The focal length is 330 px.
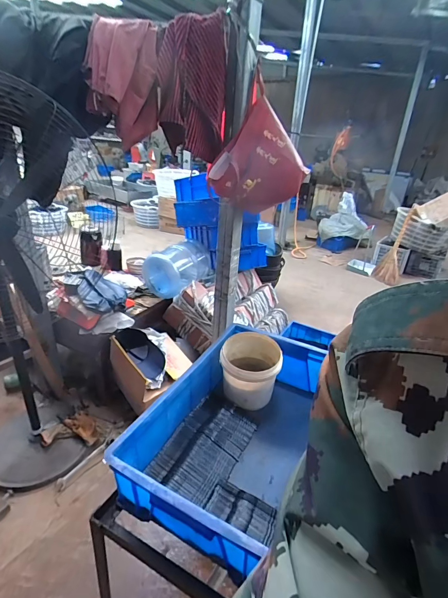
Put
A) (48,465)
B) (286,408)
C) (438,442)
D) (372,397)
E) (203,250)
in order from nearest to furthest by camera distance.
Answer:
(438,442)
(372,397)
(286,408)
(48,465)
(203,250)

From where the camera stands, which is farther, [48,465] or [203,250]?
[203,250]

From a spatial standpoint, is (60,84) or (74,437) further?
(74,437)

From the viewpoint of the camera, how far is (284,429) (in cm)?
82.7

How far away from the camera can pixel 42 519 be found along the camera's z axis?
4.094 feet

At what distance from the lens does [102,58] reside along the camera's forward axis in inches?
43.76

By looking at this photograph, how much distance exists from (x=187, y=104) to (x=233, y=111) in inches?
7.17

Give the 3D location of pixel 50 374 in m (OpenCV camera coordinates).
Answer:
(-0.939, 0.405, 1.766)

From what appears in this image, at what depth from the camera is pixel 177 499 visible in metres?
0.52

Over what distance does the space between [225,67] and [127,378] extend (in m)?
1.40

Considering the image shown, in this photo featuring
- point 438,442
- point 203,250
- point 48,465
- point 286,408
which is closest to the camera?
point 438,442

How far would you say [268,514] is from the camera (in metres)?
0.63

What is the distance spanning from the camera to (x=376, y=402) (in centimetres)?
15.9

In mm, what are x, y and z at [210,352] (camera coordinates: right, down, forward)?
(-36, 143, 866)

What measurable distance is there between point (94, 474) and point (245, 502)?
103.9cm

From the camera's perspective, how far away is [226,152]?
1248 mm

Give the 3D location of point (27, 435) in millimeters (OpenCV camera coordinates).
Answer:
(-898, 621, 1490)

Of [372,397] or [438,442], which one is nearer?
[438,442]

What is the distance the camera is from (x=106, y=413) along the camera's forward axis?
5.771 ft

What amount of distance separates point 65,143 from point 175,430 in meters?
1.32

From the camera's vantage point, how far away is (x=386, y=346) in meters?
0.15

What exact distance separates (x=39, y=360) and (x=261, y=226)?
195.3 cm

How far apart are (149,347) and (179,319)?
1.115 ft
